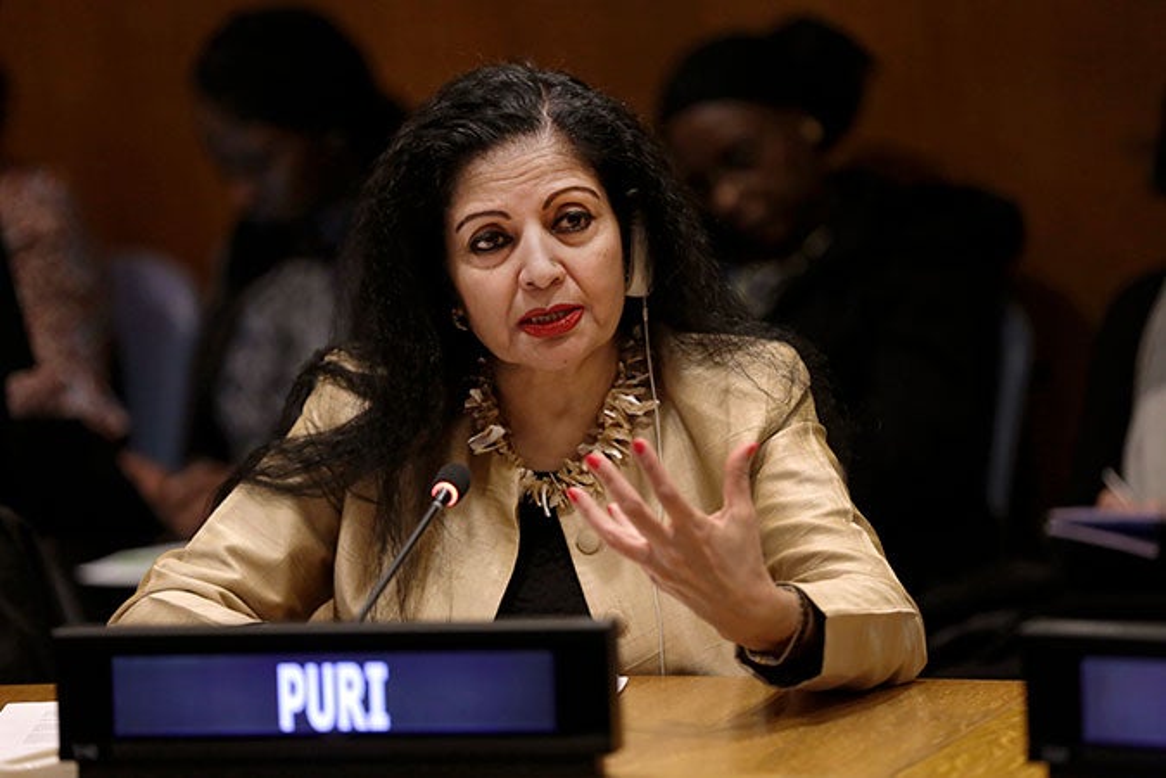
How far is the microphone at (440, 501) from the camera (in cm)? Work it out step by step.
Edge pixels: (457, 462), (365, 620)
Physical size parallel to the image plane ≈ 20.9 cm
Size in pixels = √((457 − 365)² + (620 − 462)²) = 183 px
Focal length ≈ 3980 px
Distance from the camera = focal length × physical size ÷ size in pixels = 3980 × 20.9 ÷ 183 = 454.5 cm
